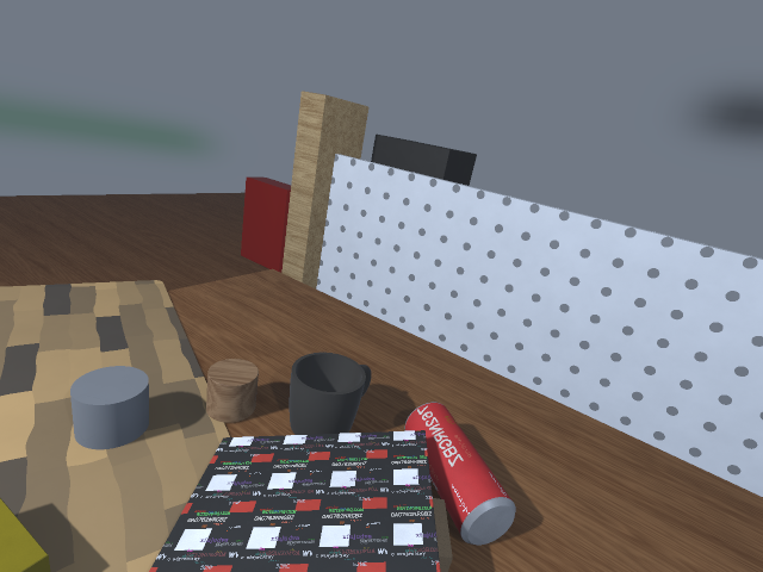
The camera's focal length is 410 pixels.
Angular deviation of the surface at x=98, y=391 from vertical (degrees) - 90°
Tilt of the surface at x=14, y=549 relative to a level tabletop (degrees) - 0°
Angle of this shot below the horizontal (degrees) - 20°
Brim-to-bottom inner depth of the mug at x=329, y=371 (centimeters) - 6.3cm
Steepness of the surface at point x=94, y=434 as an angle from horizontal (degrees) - 90°
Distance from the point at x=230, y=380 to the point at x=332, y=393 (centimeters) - 11.0cm
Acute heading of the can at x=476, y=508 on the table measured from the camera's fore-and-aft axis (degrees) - 23°
